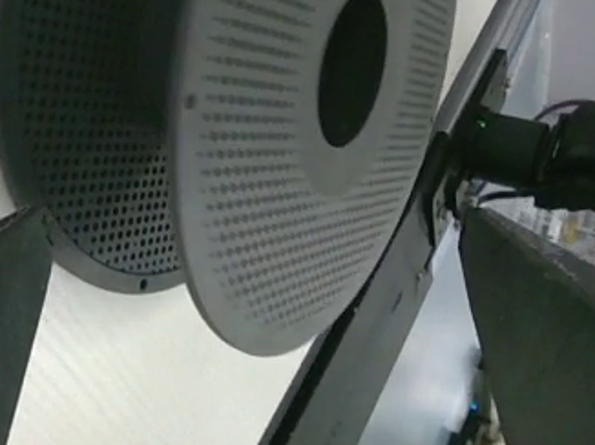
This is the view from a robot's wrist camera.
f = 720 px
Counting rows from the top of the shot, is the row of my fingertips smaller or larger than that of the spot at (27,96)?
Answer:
larger
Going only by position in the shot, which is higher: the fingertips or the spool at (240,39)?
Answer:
the spool at (240,39)
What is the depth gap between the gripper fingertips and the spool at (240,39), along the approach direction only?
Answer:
5.2 centimetres
